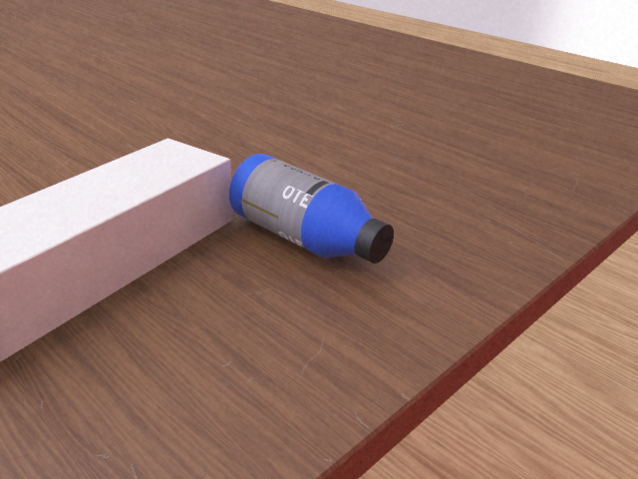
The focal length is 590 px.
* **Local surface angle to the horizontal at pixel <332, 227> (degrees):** 67
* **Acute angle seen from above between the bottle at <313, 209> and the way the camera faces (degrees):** 50
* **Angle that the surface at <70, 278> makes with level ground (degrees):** 90
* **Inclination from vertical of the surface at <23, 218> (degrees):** 90
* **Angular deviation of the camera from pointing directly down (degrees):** 58
